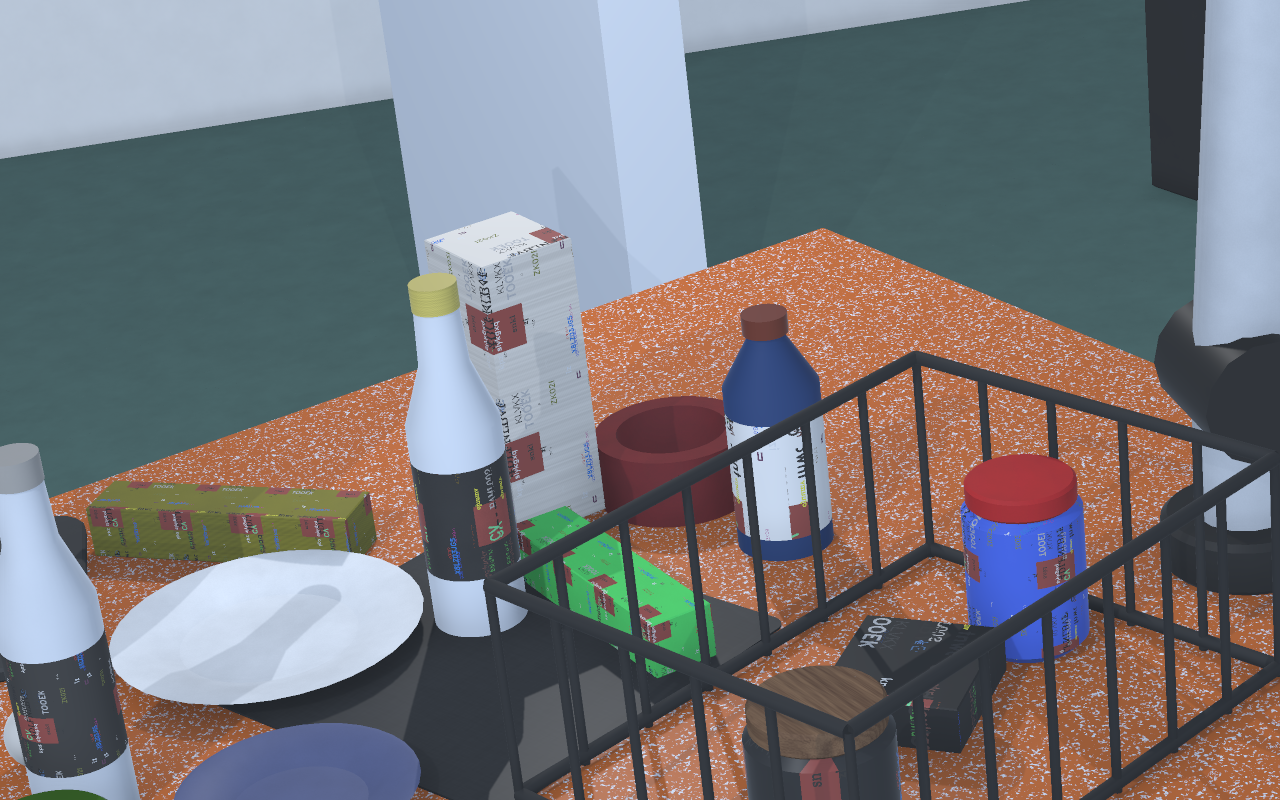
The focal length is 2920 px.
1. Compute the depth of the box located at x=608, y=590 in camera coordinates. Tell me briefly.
Somewhere near 181 centimeters.
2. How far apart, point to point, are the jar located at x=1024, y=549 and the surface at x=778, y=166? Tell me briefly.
Looks like 284 centimeters.
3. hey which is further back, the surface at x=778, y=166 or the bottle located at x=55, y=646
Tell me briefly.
The surface at x=778, y=166 lies farther out.
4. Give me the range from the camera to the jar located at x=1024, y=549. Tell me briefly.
Its depth is about 170 centimeters.
